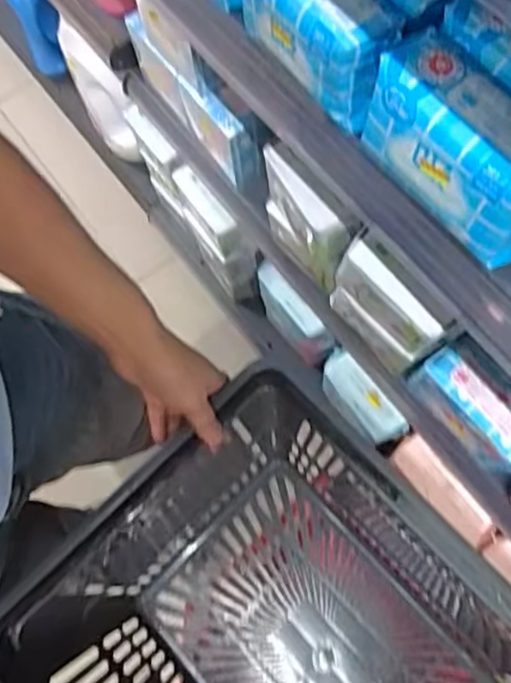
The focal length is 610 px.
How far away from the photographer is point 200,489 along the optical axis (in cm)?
69.5

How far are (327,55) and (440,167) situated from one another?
100mm

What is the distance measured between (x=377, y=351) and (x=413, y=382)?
51 millimetres

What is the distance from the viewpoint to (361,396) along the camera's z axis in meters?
0.87

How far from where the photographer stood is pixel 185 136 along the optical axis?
0.83 m

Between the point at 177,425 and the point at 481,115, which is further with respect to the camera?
the point at 177,425

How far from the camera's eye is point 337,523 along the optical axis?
714 mm

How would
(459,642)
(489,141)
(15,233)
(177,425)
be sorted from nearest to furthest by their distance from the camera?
(489,141)
(15,233)
(177,425)
(459,642)

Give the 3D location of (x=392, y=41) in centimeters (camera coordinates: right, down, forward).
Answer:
(8.3, -18.1, 34.8)

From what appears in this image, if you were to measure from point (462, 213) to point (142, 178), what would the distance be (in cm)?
94.5

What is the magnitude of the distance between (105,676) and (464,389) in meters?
0.41

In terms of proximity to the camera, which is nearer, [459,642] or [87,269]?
[87,269]

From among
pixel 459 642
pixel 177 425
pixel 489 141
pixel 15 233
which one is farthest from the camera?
pixel 459 642

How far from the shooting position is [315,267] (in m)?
0.69

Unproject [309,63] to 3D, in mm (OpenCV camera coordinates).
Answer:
(36, -186, 388)

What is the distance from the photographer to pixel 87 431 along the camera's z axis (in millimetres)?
668

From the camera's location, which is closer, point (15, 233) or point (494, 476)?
point (15, 233)

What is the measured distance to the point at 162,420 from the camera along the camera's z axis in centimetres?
54.3

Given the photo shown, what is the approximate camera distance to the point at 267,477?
0.73 meters

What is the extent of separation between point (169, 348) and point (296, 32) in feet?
0.78

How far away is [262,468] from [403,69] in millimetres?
498

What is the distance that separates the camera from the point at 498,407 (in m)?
0.58

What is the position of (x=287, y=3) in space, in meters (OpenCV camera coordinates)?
(0.021, -0.216, 0.369)
